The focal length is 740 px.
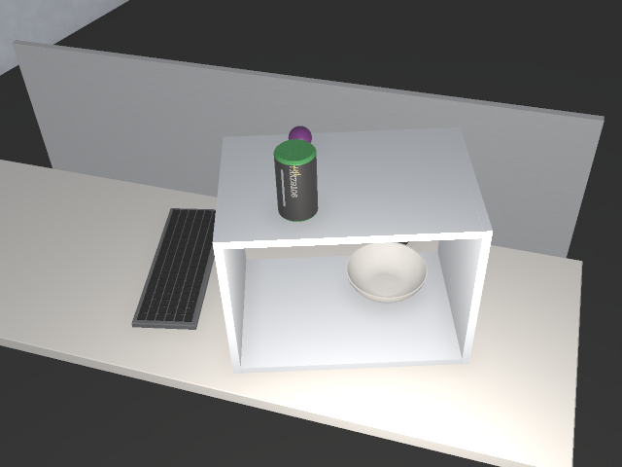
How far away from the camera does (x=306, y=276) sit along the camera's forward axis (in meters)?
1.565

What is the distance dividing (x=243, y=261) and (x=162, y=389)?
75.1 cm

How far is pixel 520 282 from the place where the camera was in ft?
5.099

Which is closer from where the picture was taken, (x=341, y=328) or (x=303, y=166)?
(x=303, y=166)

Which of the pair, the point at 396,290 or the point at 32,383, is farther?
the point at 32,383

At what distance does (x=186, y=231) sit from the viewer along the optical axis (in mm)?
1682

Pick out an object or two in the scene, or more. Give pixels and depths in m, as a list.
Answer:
- bowl [386, 271]: 1.562 m
- keyboard [179, 271]: 1.584 m
- can [296, 180]: 1.146 m

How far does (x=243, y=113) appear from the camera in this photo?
205.0 centimetres

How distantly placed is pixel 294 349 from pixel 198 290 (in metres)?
0.257

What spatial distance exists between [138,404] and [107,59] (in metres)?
0.963

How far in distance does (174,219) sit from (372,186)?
61.0 cm

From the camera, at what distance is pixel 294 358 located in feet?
4.609

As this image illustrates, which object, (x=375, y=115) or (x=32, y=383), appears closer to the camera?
(x=375, y=115)

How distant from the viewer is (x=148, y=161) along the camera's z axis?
2.278 metres

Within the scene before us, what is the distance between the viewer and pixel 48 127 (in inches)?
91.00

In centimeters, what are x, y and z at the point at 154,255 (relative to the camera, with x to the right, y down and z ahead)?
(-34.8, 4.8, 164.9)

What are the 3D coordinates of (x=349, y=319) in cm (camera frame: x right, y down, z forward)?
(7.6, 17.0, 147.3)

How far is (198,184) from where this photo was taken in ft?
7.480
